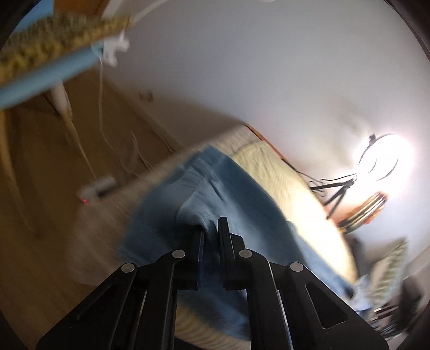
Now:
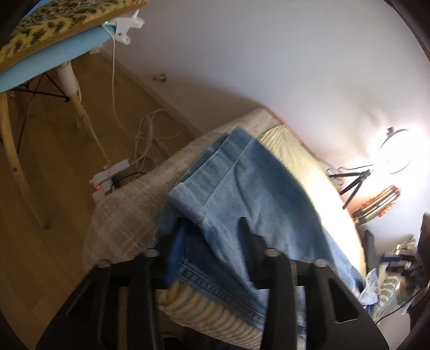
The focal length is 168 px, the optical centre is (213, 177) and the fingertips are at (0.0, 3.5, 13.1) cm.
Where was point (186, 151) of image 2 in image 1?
[159, 170]
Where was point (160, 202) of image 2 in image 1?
[132, 212]
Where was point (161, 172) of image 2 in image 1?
[135, 187]
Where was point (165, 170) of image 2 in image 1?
[138, 186]
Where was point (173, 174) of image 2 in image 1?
[145, 189]
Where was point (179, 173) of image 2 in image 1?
[151, 188]
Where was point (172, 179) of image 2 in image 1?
[145, 194]
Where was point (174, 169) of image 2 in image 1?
[147, 184]
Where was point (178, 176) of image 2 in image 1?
[150, 191]
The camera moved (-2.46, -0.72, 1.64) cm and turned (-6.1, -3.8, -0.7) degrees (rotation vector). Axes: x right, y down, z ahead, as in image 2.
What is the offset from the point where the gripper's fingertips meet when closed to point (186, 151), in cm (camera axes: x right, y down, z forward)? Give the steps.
In image 1: (159, 170)
Lens distortion: too large to triangulate
Estimated depth ≈ 19.3 cm
Right of the camera = (x − centre x) × depth ÷ focal length = (186 − 213) × 19.3 ÷ 168 = -3.1 cm
Down from the camera = (y − centre y) × depth ÷ focal length = (151 − 177) × 19.3 ÷ 168 = -3.0 cm
From the fingertips = (right, down, depth) − fingertips = (-3.1, -3.0, 19.3) − (0.0, 3.5, 13.1) = (-3.1, -6.5, 6.2) cm
Would closing now pinch that exact spot? no
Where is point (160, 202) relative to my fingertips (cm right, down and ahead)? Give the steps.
In image 1: (132, 212)
Lens distortion: too large to triangulate
Estimated depth ≈ 13.7 cm
Right of the camera ≈ -4.5 cm
Down from the camera ≈ 2.1 cm
From the fingertips = (right, down, depth) − fingertips = (-4.5, 2.1, 13.7) − (0.0, 3.5, 13.1) = (-4.5, -1.4, 0.6) cm
Would closing now pinch that exact spot? maybe
